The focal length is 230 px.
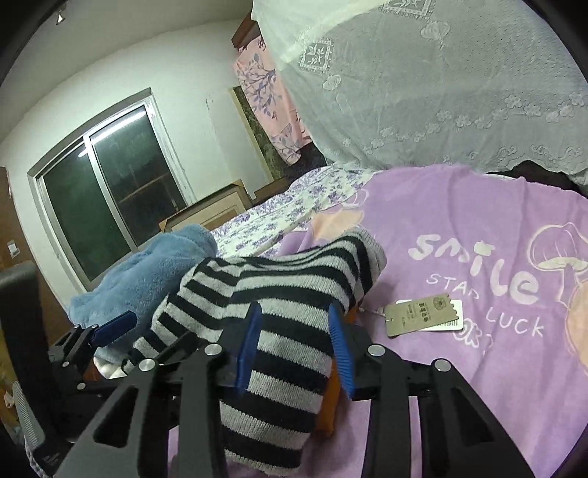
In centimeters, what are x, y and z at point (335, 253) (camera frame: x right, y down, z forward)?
(3.6, 0.3, 19.8)

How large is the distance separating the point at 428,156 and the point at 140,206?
5.658ft

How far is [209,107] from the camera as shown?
128.4 cm

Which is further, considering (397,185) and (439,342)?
(397,185)

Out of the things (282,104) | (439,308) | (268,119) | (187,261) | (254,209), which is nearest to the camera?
(439,308)

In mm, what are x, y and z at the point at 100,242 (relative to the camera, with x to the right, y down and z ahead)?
(-1479, -56, 1252)

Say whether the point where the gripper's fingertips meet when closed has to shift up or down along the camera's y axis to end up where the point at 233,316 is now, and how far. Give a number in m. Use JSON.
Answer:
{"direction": "down", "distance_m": 0.022}

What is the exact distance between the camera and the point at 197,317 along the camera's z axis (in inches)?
7.88

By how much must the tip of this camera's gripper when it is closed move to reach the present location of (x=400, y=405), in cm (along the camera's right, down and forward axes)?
(2.8, 0.7, -8.2)

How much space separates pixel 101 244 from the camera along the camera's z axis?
49.56 inches

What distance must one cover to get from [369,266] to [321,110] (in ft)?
2.695

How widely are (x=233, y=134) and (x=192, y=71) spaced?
0.626 m

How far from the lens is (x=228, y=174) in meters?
1.504

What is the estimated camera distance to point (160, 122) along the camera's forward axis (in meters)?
1.183

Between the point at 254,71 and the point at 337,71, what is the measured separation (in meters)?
0.846

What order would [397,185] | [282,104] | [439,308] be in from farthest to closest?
[282,104] → [397,185] → [439,308]

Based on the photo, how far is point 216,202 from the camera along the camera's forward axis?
1456 mm

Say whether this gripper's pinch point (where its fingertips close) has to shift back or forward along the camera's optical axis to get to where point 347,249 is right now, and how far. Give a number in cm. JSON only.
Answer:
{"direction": "forward", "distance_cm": 7.3}

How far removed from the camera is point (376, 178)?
2.151ft

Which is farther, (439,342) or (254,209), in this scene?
(254,209)

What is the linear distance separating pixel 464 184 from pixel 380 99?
1.309ft

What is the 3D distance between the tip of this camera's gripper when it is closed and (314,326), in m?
0.026

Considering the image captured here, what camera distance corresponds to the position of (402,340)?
0.207m

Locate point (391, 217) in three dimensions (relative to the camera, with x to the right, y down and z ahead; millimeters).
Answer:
(203, -69, 444)

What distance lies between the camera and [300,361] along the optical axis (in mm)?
132

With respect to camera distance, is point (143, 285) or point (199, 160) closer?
point (143, 285)

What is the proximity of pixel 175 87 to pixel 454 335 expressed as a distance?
1845 millimetres
